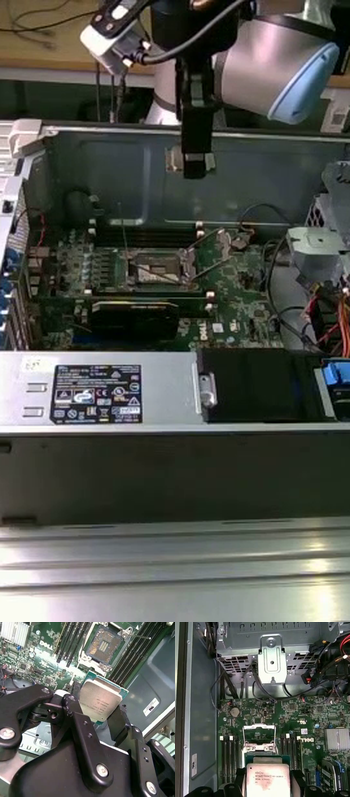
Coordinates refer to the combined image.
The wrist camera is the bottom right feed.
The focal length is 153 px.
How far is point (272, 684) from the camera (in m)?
0.260
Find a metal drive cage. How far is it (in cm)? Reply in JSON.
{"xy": [270, 654], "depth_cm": 25.9}
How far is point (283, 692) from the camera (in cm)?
34.5
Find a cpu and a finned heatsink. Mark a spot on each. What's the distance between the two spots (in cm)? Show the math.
Cpu: pixel (266, 779), depth ≈ 14.0 cm
Finned heatsink: pixel (337, 739), depth ≈ 30.2 cm
Offset in the image plane ≈ 15.9 cm
Depth offset = 30.2 − 14.0 = 16.2 cm
Total distance = √(offset in the image plane² + depth offset²) = √(15.9² + 16.2²) = 22.7 cm
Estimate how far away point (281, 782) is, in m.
0.139
